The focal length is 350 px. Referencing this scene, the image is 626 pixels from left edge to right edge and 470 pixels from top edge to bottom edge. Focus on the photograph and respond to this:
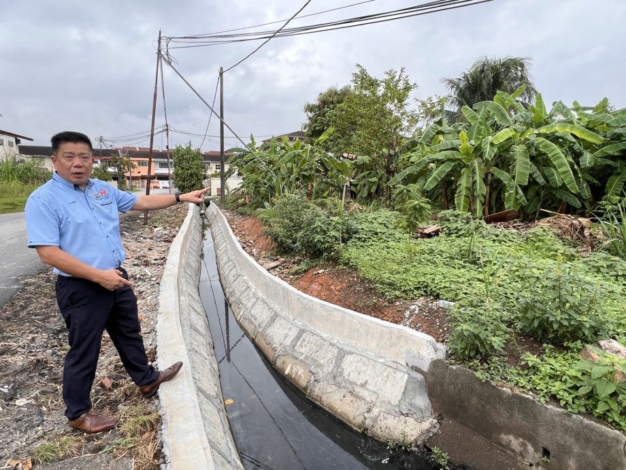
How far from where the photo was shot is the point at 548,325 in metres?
2.91

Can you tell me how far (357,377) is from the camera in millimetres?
3604

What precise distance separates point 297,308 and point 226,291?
3.08 metres

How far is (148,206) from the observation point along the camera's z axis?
9.69ft

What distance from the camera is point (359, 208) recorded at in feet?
26.3

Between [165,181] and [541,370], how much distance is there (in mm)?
62760

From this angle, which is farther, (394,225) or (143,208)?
(394,225)

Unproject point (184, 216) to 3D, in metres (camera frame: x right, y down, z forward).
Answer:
(-5.52, -0.78, 15.10)

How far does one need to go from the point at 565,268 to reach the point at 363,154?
7085 millimetres

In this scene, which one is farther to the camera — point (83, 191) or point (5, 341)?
point (5, 341)

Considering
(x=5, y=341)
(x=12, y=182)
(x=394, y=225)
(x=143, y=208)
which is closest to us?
(x=143, y=208)

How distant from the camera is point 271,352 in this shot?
4.80 meters

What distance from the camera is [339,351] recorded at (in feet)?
12.8

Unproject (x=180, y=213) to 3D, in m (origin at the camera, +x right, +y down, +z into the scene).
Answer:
(-6.18, -1.00, 16.39)

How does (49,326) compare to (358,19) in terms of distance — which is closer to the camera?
(49,326)

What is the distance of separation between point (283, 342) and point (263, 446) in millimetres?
1422

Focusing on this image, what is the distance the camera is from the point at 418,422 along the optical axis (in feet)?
10.3

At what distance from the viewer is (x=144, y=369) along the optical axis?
9.14 ft

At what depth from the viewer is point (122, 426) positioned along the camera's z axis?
2537mm

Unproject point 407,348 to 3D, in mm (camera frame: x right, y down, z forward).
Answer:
(897, 1078, 3342)

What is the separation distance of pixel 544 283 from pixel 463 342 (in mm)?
916

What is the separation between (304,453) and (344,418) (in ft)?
1.69

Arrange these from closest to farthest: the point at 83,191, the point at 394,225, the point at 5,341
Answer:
the point at 83,191, the point at 5,341, the point at 394,225
